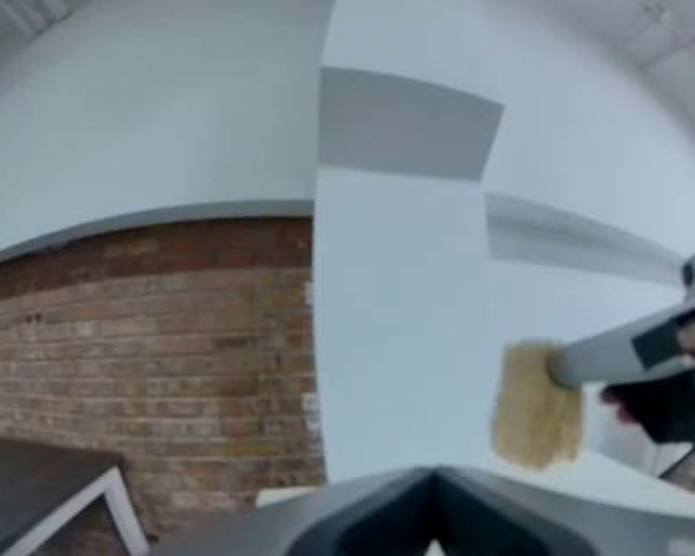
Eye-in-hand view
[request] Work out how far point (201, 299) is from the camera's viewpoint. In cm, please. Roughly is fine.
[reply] Approx. 74 cm
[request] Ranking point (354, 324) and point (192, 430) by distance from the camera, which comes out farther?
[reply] Point (192, 430)
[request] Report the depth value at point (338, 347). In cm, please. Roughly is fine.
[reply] Approx. 54 cm
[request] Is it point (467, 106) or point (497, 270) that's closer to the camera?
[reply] Point (467, 106)
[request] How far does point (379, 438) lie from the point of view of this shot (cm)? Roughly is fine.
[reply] Approx. 50 cm
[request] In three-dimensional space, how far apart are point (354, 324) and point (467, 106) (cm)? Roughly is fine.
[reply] Approx. 53 cm
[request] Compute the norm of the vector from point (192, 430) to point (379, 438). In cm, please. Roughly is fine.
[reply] Approx. 55 cm
